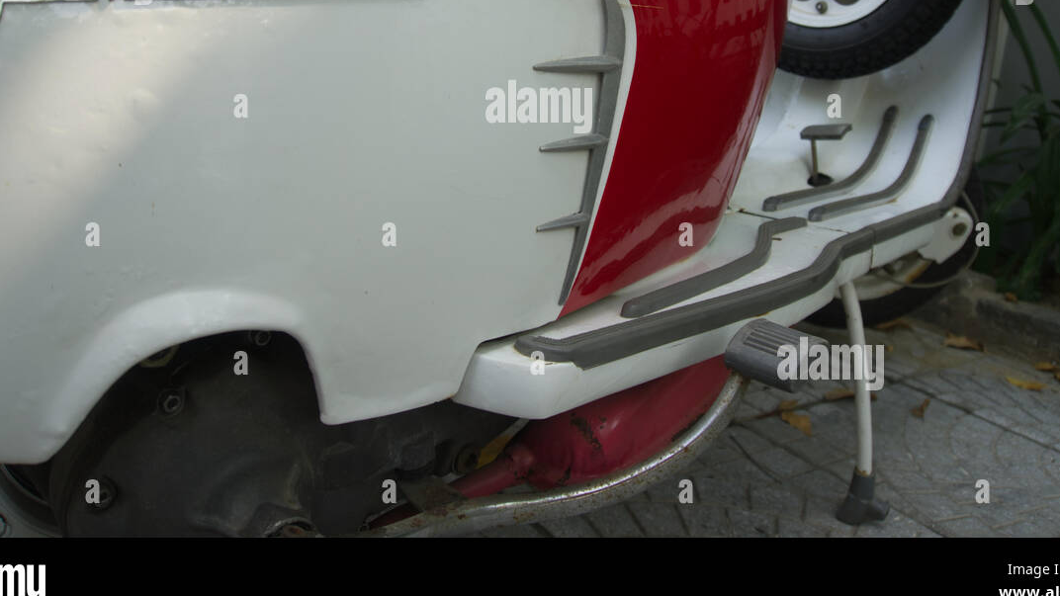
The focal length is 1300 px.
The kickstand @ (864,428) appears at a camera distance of 1.42 m.
